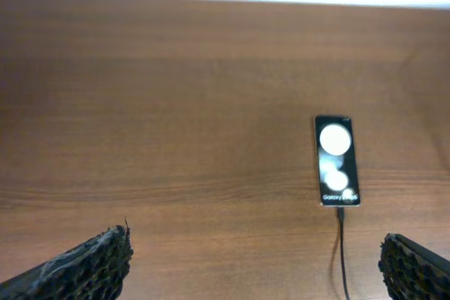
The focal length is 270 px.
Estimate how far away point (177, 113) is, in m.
0.481
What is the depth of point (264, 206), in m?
0.447
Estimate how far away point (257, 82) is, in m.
0.518
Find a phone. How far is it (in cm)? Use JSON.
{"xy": [333, 132], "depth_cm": 49.6}
